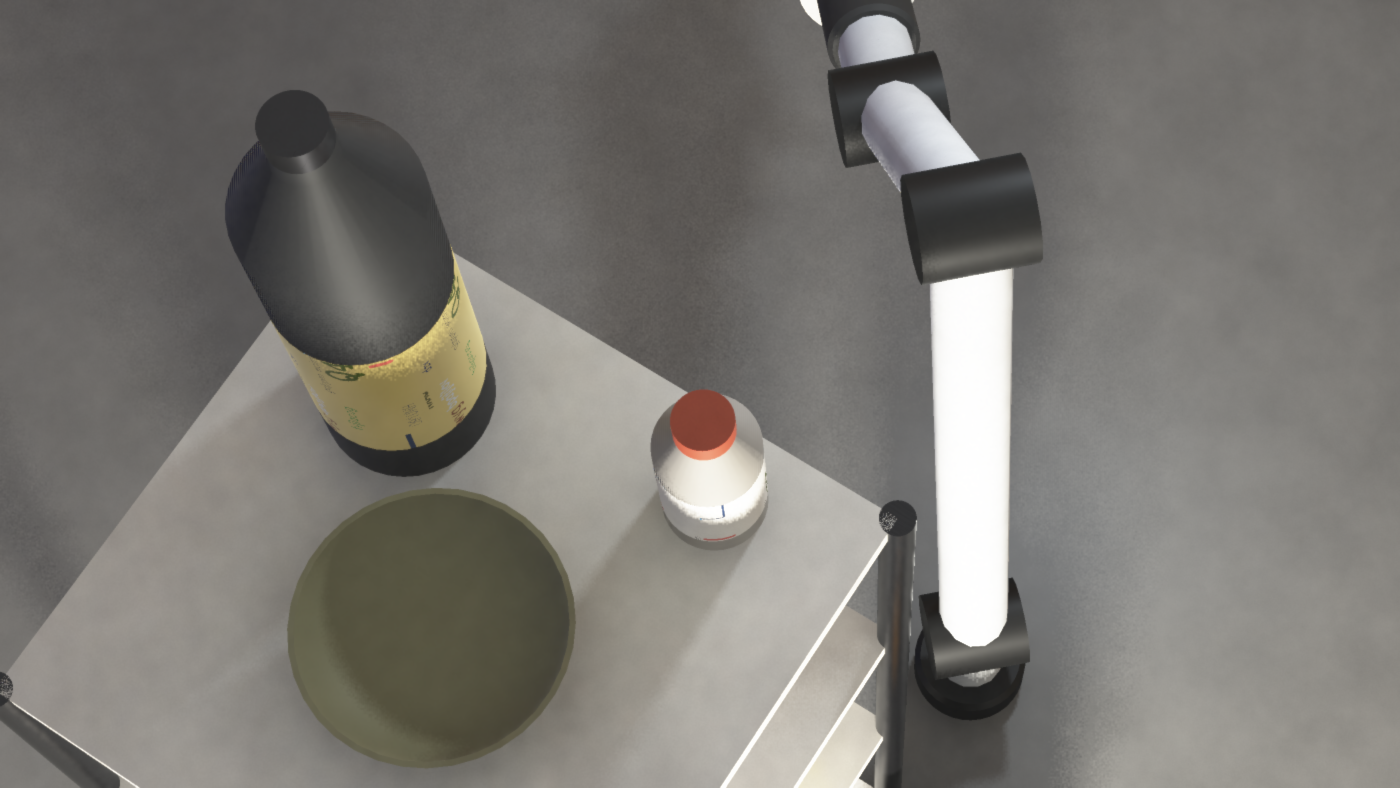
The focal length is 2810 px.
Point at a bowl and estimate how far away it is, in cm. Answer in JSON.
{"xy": [431, 628], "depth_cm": 137.1}
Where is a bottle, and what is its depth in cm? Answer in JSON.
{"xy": [361, 285], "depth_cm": 118.4}
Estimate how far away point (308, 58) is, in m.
2.218
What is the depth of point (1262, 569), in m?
2.031
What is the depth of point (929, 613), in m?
1.896
